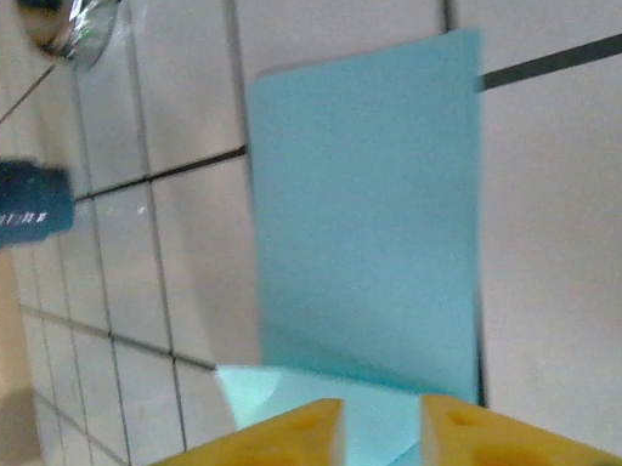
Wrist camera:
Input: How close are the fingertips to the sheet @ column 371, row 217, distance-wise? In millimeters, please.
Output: It measures 73 mm.
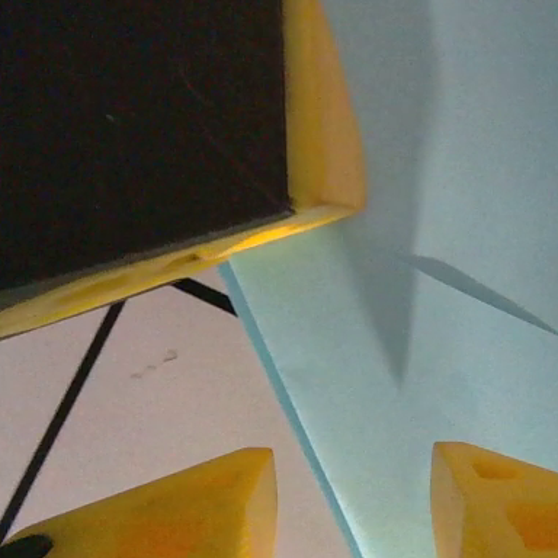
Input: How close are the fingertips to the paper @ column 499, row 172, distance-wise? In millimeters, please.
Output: It measures 85 mm.
